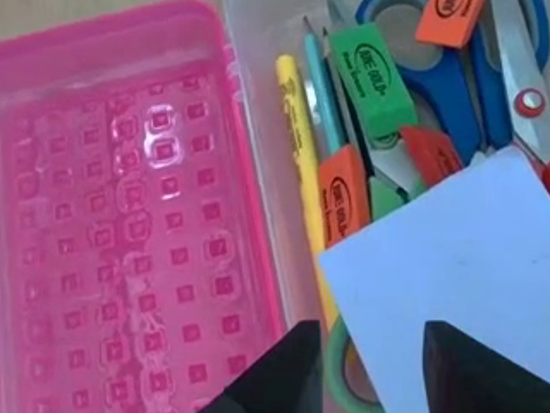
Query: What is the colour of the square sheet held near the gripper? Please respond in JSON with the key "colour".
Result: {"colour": "white"}
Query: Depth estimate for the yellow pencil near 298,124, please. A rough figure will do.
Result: ~24 centimeters
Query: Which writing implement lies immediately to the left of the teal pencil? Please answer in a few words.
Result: The yellow pencil
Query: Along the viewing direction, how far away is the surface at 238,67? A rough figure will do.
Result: ~23 centimeters
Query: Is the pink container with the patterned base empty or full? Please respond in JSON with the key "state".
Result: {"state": "empty"}
